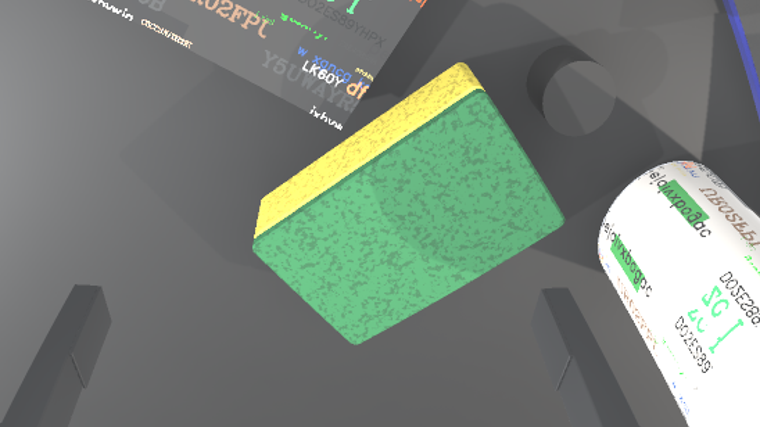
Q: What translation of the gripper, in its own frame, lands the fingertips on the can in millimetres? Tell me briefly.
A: You'd move 139 millimetres to the right, 23 millimetres down and 20 millimetres forward.
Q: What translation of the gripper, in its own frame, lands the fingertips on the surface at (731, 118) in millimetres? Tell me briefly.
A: You'd move 193 millimetres to the right, 9 millimetres up and 107 millimetres forward.
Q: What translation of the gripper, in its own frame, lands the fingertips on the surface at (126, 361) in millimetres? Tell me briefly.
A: You'd move 110 millimetres to the left, 142 millimetres down and 107 millimetres forward.
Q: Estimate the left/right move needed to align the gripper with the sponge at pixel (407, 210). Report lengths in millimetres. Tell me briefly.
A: About 31 millimetres to the right.
